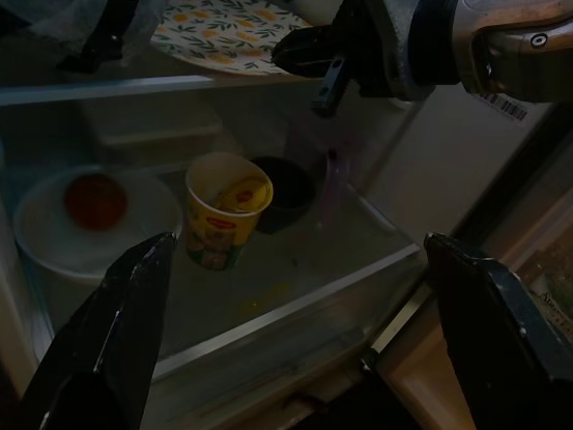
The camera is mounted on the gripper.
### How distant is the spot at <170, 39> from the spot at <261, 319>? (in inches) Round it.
11 inches

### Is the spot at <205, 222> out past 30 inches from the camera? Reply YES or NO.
NO

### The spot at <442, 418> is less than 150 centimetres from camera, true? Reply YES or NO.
YES

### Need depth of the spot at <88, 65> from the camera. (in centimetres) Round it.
27 centimetres

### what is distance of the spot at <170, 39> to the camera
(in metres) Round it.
0.34 metres

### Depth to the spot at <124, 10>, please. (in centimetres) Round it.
25 centimetres

